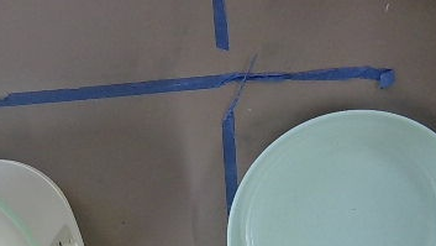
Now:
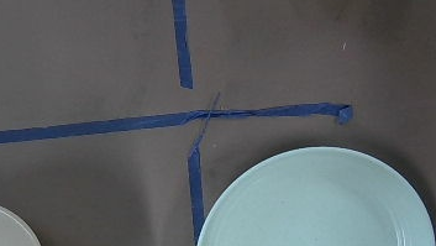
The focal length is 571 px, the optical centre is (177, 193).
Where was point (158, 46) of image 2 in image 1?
[194, 5]
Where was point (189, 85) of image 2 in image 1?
[225, 46]
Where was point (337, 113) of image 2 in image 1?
[378, 77]
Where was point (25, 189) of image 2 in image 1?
[55, 152]
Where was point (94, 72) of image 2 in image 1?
[128, 31]
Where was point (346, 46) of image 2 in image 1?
[389, 6]
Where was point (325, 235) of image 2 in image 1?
[363, 205]
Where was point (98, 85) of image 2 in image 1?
[131, 46]
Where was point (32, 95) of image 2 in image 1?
[65, 55]
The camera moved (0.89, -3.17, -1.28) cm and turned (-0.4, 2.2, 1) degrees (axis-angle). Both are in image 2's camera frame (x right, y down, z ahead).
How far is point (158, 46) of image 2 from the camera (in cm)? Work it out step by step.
Match in image 1: (194, 5)
Lens distortion: small
With the camera's turn undone = (194, 5) rotated by (0.4, -2.2, -1) degrees = (169, 1)
Disparity in y = 1 − 46 = -45 px
Pixels from centre = 1 − 193 = -192 px
Depth = (focal length × move down − pixels from centre × move ahead) ÷ disparity = (571 × (-3.17) − (-192) × (-1.28)) ÷ (-45) = (-1810.07 − 245.76) ÷ (-45) = -2055.83 ÷ (-45) = 45.7 cm
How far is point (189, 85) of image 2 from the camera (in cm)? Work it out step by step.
Match in image 1: (225, 46)
Lens distortion: small
With the camera's turn undone = (225, 46) rotated by (0.4, -2.2, -1) degrees = (200, 41)
Disparity in y = 41 − 85 = -44 px
Pixels from centre = 41 − 193 = -152 px
Depth = (focal length × move down − pixels from centre × move ahead) ÷ disparity = (571 × (-3.17) − (-152) × (-1.28)) ÷ (-44) = (-1810.07 − 194.56) ÷ (-44) = -2004.63 ÷ (-44) = 45.6 cm
